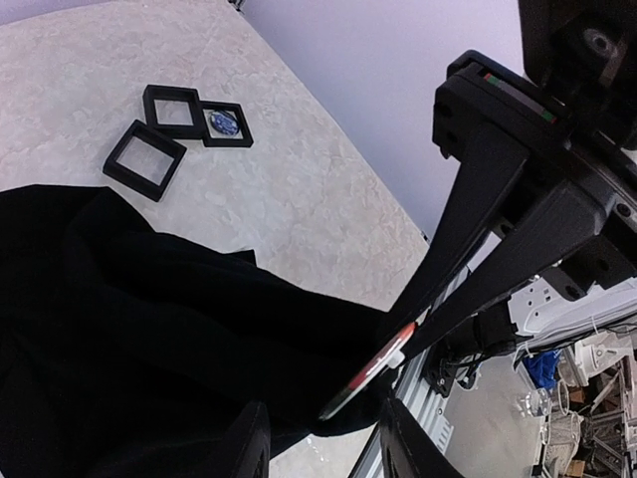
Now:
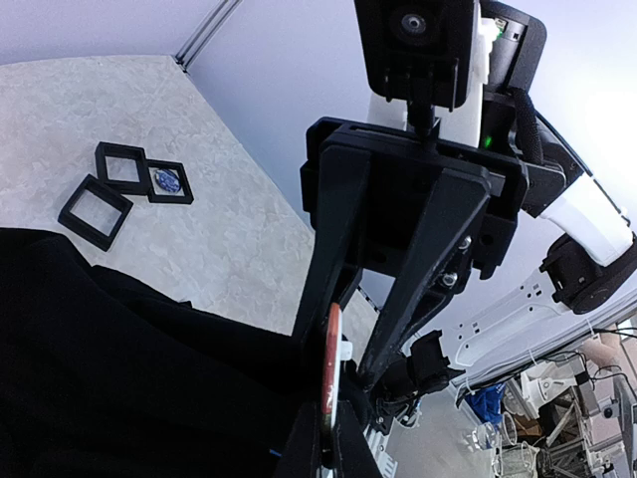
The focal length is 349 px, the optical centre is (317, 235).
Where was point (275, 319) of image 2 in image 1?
[340, 271]
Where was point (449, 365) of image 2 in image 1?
[517, 332]
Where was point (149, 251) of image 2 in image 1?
[205, 199]
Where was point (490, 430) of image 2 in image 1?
[543, 397]
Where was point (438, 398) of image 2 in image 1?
[498, 361]
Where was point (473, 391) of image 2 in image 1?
[531, 354]
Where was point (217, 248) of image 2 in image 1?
[279, 194]
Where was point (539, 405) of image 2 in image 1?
[591, 374]
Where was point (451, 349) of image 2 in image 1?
[520, 315]
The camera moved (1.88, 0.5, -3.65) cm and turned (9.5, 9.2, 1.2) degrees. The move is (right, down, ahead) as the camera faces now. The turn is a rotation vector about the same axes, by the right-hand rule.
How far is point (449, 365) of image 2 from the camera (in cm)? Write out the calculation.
In image 1: (517, 332)
Lens distortion: too large to triangulate
Depth ≈ 46.9 cm
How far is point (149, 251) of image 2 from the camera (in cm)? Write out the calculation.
In image 1: (205, 199)
Lens distortion: too large to triangulate
Depth ≈ 38.6 cm
